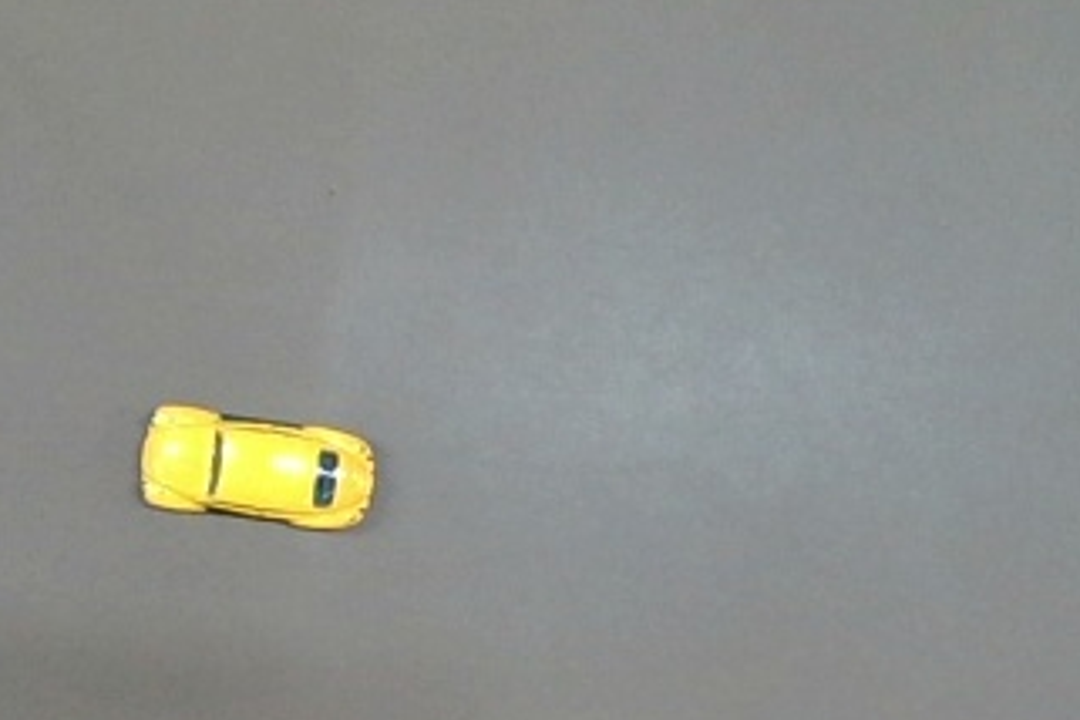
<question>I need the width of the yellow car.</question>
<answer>4.3cm.</answer>
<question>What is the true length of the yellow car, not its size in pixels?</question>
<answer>10.3cm.</answer>
